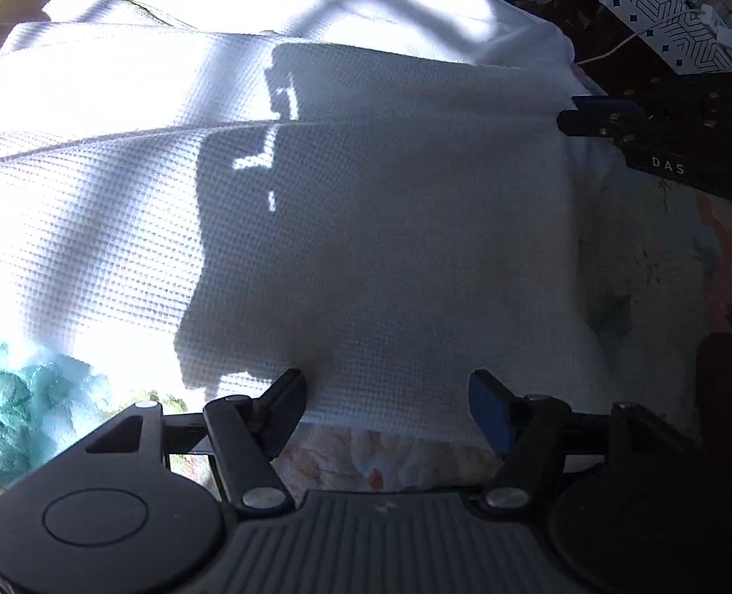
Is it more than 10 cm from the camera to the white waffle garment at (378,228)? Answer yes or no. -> yes
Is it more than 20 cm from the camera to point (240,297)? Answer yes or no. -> no
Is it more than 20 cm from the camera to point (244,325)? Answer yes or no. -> no
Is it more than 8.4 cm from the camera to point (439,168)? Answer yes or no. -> yes
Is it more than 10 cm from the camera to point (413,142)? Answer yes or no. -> yes
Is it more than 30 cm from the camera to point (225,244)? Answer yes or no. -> no
